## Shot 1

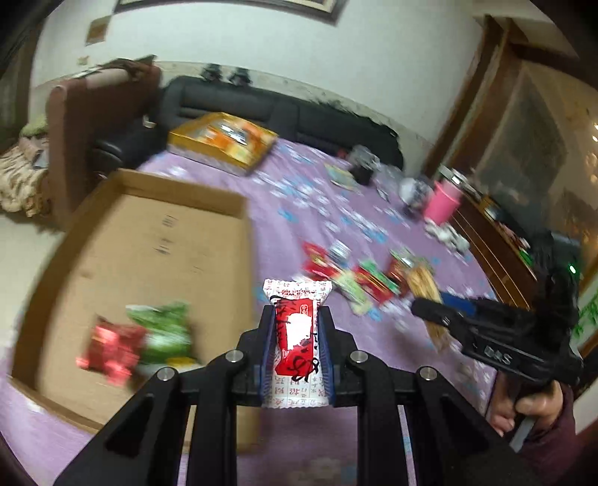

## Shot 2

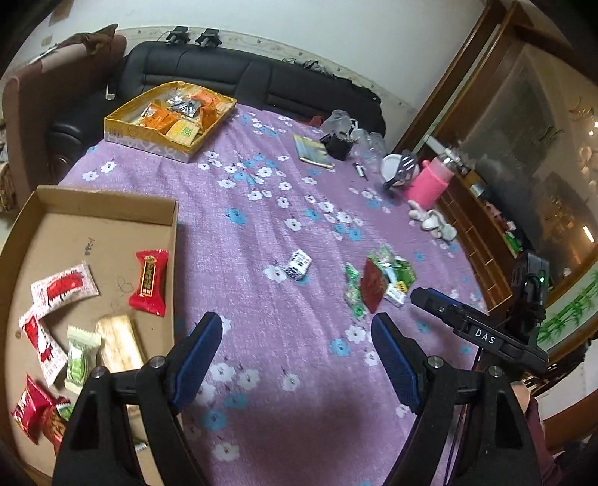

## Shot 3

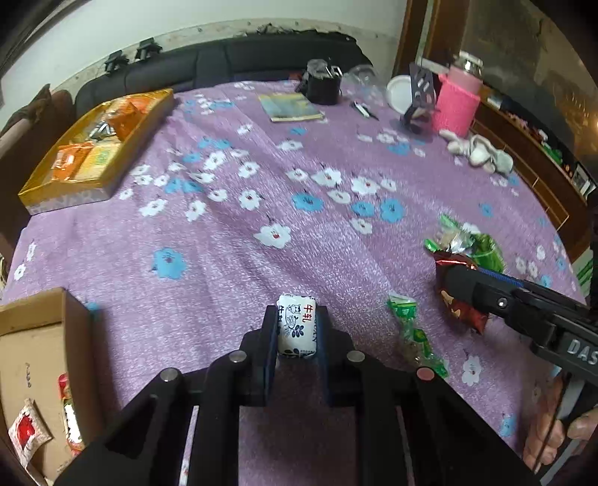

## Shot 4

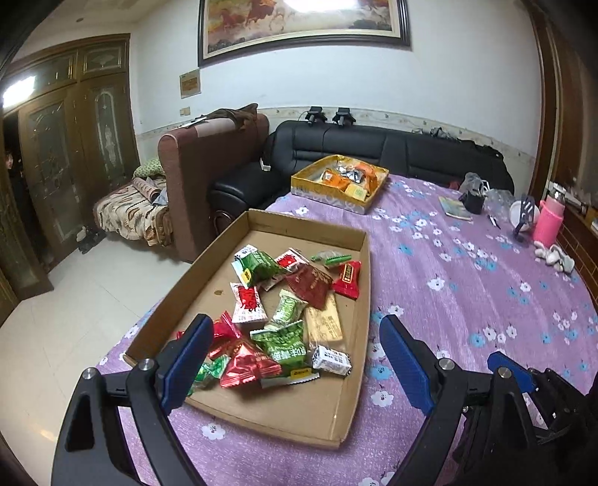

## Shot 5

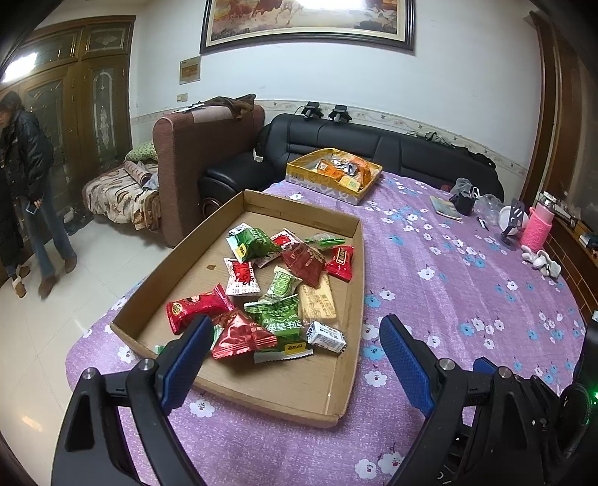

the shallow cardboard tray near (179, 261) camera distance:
24.7 centimeters
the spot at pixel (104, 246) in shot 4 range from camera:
181.3 centimeters
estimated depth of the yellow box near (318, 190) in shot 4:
49.8 centimeters
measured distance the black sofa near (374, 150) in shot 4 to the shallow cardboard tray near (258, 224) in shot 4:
130.8 centimeters
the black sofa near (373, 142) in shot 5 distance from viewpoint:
137.4 centimeters
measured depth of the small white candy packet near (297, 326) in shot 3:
11.5 centimeters
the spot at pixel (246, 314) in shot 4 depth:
23.2 centimeters
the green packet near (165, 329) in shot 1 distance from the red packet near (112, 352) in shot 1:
4.7 centimeters
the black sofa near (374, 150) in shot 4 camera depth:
137.3 centimeters
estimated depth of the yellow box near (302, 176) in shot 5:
50.9 centimeters
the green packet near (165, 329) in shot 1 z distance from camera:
14.6 centimeters
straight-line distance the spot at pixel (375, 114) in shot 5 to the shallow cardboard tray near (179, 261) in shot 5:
175.8 centimeters
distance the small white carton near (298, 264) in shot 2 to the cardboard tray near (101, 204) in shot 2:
24.1 centimeters
